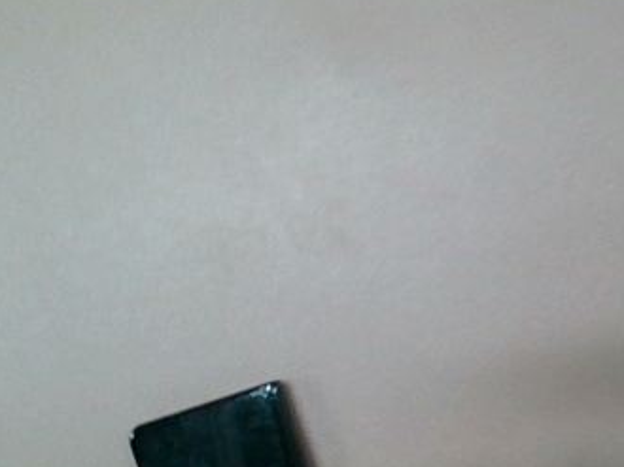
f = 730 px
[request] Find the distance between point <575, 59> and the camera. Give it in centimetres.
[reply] 28.3
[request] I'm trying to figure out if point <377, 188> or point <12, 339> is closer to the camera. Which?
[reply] point <377, 188>
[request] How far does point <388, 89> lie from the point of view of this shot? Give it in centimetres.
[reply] 30.3
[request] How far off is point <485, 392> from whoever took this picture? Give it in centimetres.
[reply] 28.8
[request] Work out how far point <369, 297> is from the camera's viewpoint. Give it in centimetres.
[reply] 30.3
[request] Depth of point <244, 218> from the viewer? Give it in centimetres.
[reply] 31.9
